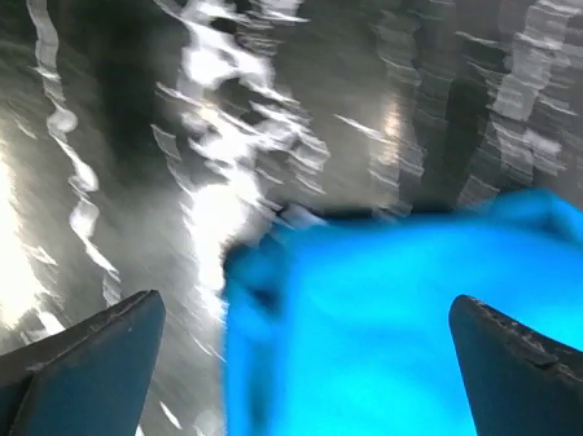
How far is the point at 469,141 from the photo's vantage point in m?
0.247

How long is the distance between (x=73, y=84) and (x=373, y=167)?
13.0 cm

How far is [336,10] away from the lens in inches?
8.14

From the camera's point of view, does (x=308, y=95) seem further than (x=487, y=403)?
Yes

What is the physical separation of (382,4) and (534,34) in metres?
0.081

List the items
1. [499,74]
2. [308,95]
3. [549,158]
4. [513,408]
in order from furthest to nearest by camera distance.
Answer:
[549,158]
[499,74]
[308,95]
[513,408]

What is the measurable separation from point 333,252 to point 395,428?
107 mm

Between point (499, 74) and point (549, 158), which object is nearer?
point (499, 74)

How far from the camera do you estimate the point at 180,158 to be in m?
0.210

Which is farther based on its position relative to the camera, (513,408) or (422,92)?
(422,92)

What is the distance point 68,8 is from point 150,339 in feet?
0.396

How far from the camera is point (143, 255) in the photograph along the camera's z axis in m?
0.220

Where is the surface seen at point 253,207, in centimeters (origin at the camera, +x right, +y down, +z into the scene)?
(-1.7, -0.4, 22.7)

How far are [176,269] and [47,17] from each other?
10.9 cm

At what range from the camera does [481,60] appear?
0.234m

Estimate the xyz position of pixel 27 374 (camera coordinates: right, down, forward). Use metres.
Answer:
(-0.042, 0.025, 0.081)

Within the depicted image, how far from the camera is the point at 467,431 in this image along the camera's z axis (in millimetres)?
264

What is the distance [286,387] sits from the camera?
0.222 metres

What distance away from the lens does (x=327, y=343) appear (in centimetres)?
22.1

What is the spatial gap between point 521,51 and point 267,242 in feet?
0.495

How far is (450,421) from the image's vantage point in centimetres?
25.8

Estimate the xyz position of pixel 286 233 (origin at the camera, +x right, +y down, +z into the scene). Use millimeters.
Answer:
(-2, 7, 222)

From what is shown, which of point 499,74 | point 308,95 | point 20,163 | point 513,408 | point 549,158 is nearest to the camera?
point 513,408
